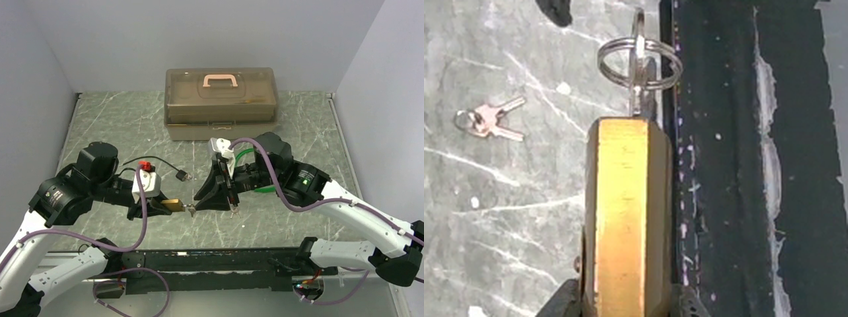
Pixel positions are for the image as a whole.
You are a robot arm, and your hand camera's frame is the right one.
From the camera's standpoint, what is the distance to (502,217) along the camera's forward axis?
46.1 centimetres

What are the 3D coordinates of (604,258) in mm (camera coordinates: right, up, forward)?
(-5, -16, 103)

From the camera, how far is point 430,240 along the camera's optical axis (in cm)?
45.5

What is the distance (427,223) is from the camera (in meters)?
0.46

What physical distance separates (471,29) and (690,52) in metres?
0.17

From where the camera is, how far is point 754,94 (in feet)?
1.61

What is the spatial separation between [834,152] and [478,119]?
10.22 inches

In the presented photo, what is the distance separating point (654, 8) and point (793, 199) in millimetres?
186

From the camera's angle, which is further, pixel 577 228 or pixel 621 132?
pixel 577 228

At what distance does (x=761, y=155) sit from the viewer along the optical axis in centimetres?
47.3

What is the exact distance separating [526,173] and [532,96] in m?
0.06

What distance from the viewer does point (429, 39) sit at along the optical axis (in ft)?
1.69

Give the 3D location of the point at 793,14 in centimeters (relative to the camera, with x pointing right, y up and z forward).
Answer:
(12.2, 11.1, 51.5)

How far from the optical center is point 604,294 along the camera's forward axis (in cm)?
10.3

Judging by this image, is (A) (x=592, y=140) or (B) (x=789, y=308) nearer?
(A) (x=592, y=140)

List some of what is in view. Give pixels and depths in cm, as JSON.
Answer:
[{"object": "brass padlock", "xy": [626, 233], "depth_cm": 10.3}]

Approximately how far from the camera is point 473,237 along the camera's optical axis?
1.495ft

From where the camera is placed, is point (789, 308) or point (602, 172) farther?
point (789, 308)
